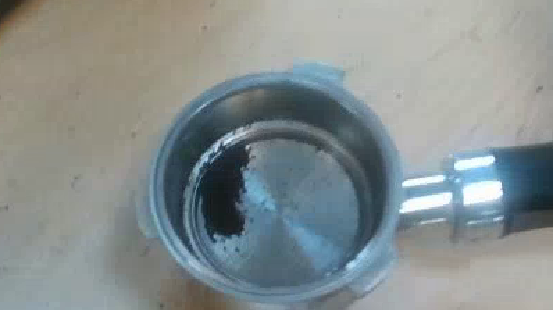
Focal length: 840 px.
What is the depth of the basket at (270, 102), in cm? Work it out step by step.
True span ≈ 6.2 cm
Opposite edges: (189, 276), (374, 114)
Span in the image = √((374 - 189)² + (276 - 114)²) = 246 px
Distance = focal length × true span / span in the image = 840 × 6.2 / 246 = 21.2 cm
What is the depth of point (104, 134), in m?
0.240
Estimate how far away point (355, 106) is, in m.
0.216
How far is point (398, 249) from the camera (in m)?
0.252
